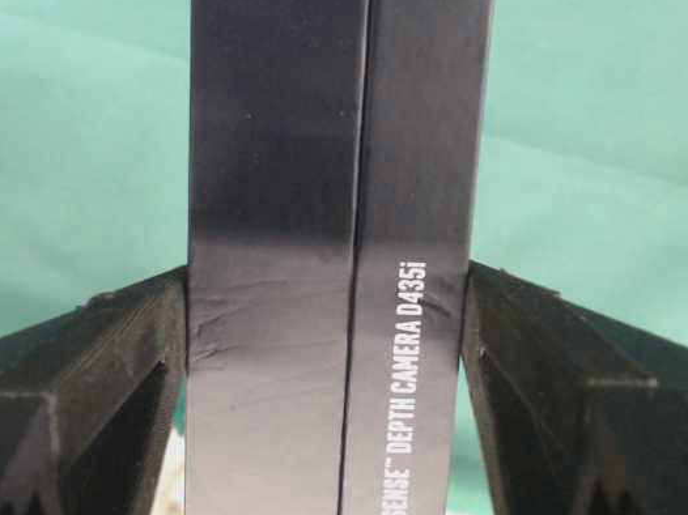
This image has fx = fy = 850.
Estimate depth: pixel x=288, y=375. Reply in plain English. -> Seen from the camera, pixel x=288, y=375 lies at a depth of 14.5 centimetres.
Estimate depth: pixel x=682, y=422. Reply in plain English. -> Seen from the camera, pixel x=682, y=422 lies at a depth of 8.3 centimetres.
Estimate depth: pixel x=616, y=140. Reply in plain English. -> Seen from the camera, pixel x=616, y=140 lies at a depth of 46.5 centimetres.
